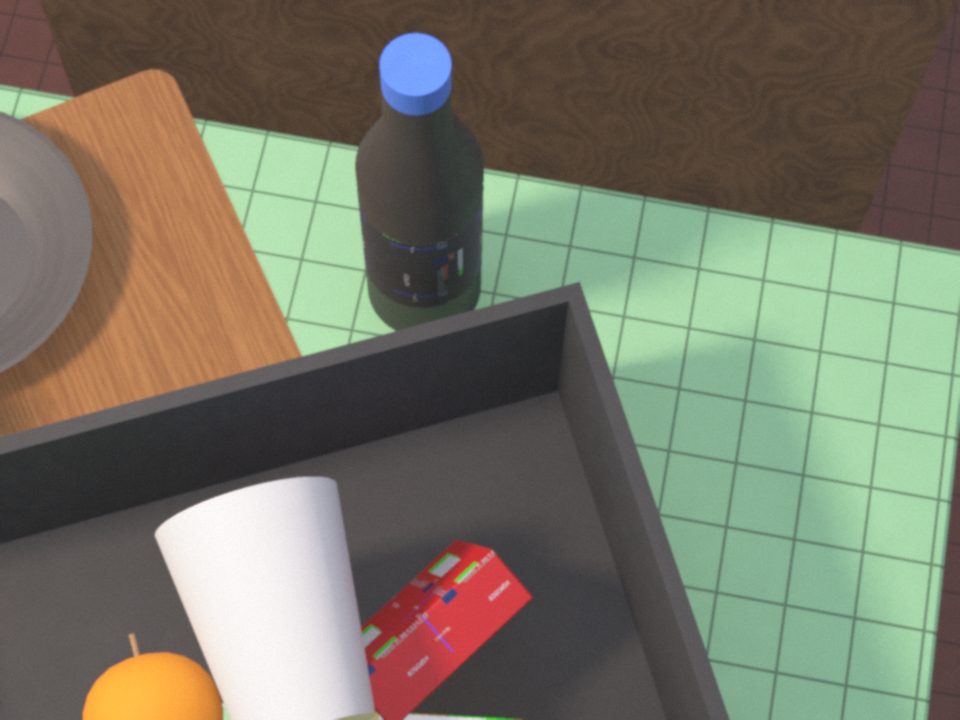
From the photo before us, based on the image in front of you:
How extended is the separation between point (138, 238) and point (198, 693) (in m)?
0.296

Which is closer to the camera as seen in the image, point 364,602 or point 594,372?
point 594,372

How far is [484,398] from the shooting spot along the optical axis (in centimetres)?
103.2

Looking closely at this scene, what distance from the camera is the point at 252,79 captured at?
1715 millimetres

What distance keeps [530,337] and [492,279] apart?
113mm

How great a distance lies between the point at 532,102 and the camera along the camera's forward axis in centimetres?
166.1

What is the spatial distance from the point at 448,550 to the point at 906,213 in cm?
122.0

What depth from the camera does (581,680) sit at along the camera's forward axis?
998 millimetres

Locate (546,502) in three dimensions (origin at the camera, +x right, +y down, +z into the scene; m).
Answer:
(0.033, 0.072, 1.032)

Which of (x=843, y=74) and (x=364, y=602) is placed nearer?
(x=364, y=602)

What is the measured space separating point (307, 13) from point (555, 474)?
2.204 feet

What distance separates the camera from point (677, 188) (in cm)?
175.2

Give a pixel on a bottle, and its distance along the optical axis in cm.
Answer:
(420, 192), 92.5 cm

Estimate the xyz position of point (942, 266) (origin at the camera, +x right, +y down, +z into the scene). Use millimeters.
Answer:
(245, -50, 1086)

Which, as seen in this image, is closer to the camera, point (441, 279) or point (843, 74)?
point (441, 279)

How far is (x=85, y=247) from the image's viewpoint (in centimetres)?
105.7

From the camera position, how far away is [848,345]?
1068mm

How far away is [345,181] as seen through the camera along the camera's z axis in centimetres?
110.1
